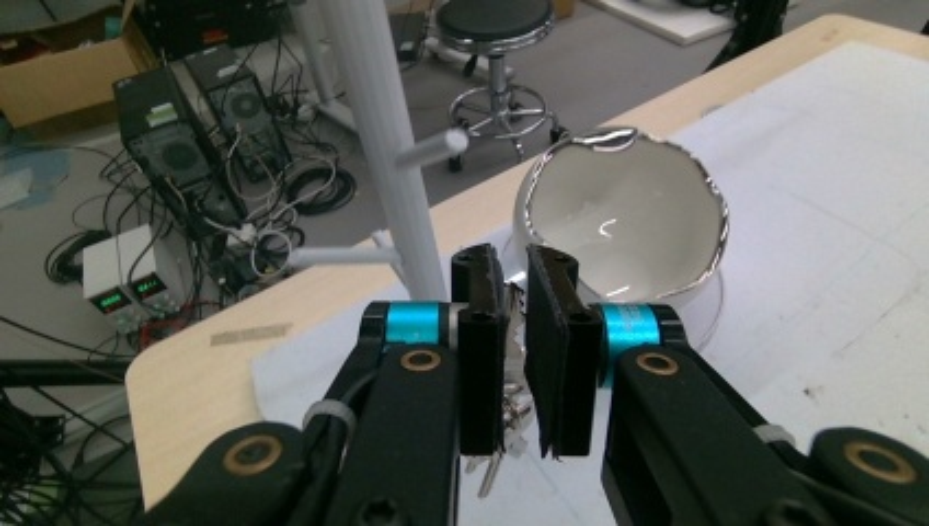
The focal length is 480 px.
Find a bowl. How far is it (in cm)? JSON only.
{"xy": [621, 202], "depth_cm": 36.1}
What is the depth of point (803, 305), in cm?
34.6
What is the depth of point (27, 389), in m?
1.05
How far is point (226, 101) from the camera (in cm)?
140.8
